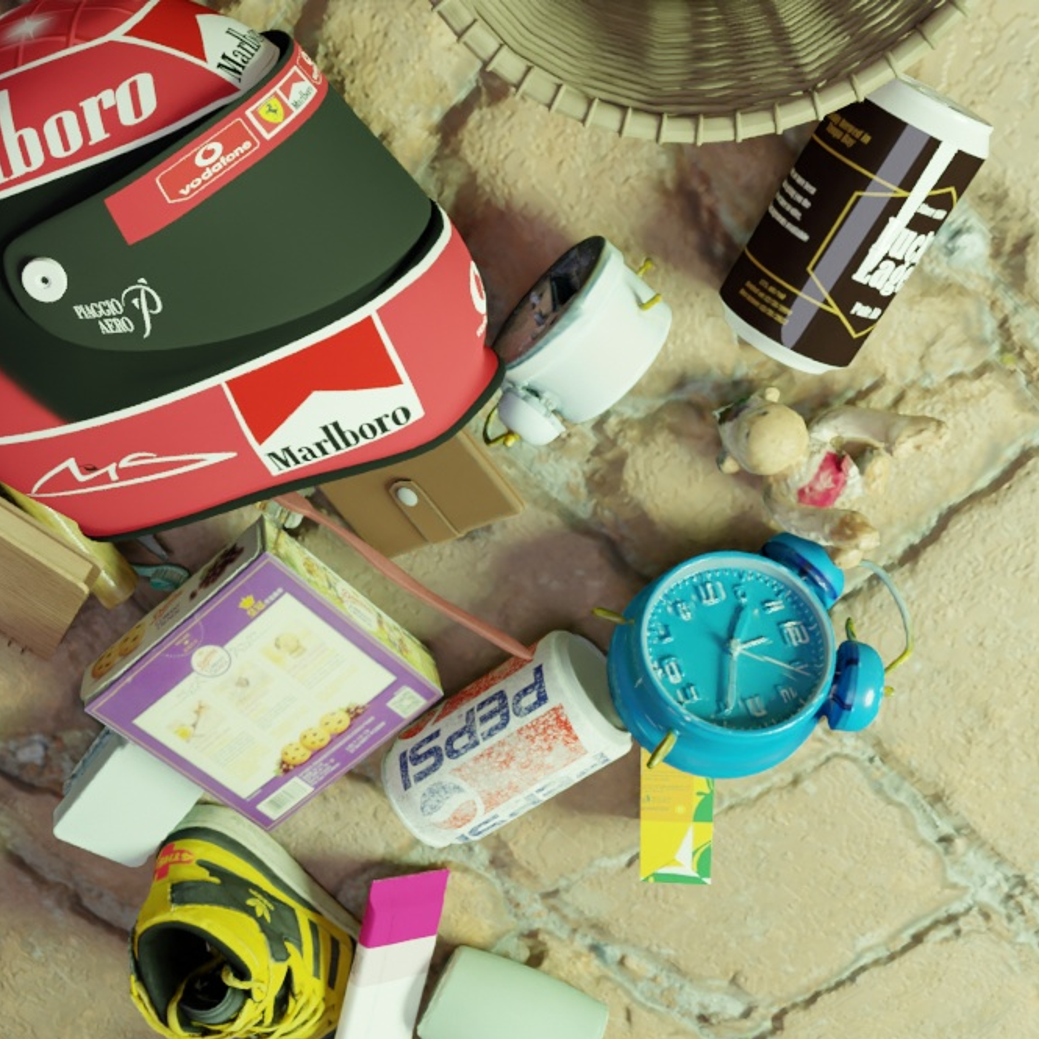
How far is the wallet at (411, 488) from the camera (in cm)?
76.1
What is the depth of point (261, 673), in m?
0.787
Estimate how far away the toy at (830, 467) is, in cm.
72.2
